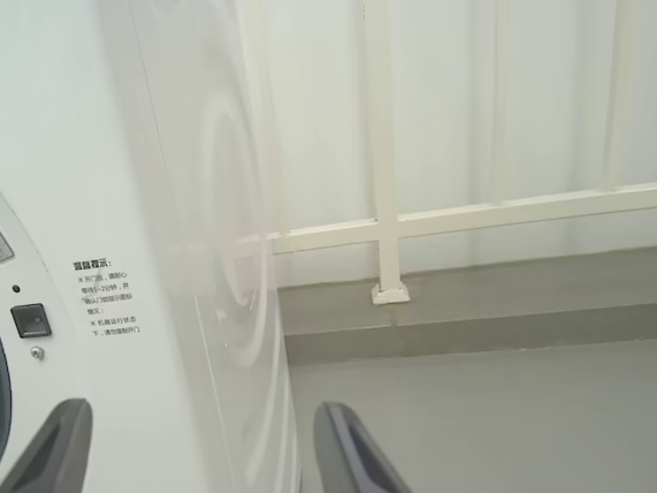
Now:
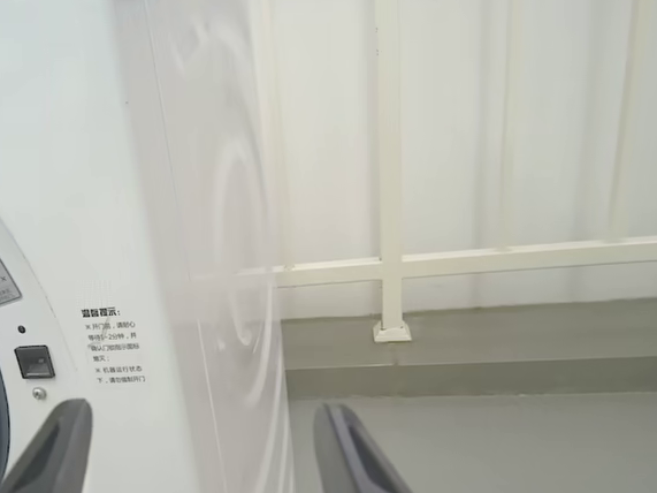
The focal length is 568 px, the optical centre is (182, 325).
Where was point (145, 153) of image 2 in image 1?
[128, 102]
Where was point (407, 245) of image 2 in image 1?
[403, 206]
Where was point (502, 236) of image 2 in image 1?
[497, 192]
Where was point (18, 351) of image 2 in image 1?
[14, 311]
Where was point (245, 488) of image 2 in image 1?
[247, 443]
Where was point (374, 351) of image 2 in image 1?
[373, 313]
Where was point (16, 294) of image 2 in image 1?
[9, 253]
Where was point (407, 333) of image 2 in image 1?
[406, 294]
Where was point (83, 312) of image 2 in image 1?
[75, 265]
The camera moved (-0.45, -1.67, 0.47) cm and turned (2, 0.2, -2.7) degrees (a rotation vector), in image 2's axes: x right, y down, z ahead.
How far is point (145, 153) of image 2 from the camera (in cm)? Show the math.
Same point in image 1: (128, 102)
Lens distortion: small
Corrected for the turn = (128, 102) rotated by (-2, -0.2, 2.7) degrees = (137, 122)
Disparity in y = 122 - 153 = -31 px
Pixels from centre = 122 - 325 = -203 px
Depth = (focal length * move down - pixels from centre * move ahead) / disparity = (568 * (-1.67) - (-203) * 0.47) / (-31) = (-948.56 - (-95.41)) / (-31) = -853.15 / (-31) = 27.5 cm
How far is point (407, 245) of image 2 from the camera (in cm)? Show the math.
Same point in image 1: (403, 206)
Lens distortion: small
Corrected for the turn = (403, 206) rotated by (-2, -0.2, 2.7) degrees = (404, 237)
Disparity in y = 237 - 245 = -8 px, too small to triangulate
Depth by eye ~ 108.3 cm
